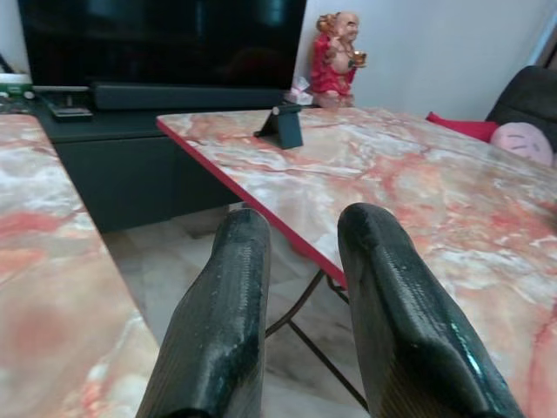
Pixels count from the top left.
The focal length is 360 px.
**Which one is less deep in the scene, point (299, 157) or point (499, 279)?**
point (499, 279)

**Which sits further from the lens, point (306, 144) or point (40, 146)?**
point (306, 144)

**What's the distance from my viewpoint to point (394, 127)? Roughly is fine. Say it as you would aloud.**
ninety-seven centimetres

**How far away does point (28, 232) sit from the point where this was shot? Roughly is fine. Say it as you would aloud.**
thirty-five centimetres

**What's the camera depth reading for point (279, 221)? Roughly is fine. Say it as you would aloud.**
forty-six centimetres

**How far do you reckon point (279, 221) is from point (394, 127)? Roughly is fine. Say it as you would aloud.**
sixty-five centimetres

